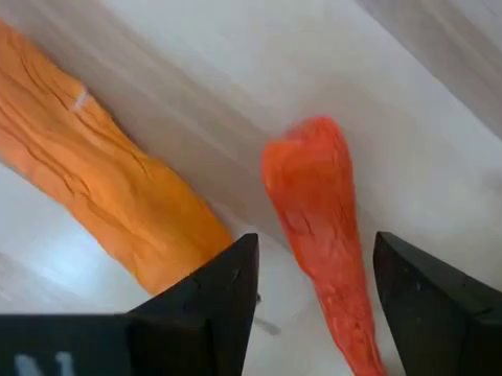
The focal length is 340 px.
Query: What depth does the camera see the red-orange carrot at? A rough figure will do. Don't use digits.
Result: twelve centimetres
